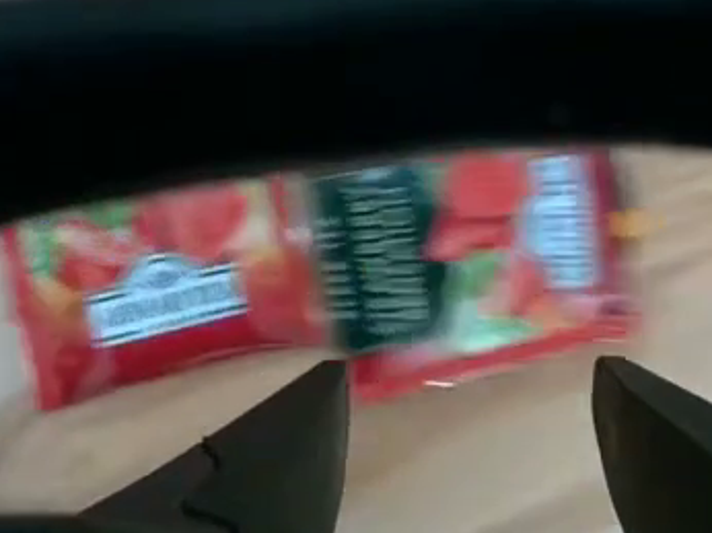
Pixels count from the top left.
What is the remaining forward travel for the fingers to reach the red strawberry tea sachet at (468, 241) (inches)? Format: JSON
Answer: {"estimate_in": 2.8}
